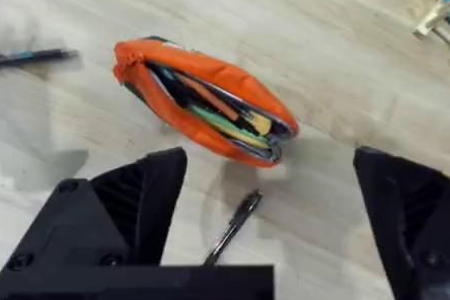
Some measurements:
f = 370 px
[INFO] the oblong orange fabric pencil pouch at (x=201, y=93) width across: 9 centimetres.
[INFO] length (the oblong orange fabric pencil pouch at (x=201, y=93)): 21 centimetres.
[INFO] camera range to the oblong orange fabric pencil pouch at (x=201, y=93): 42 centimetres.
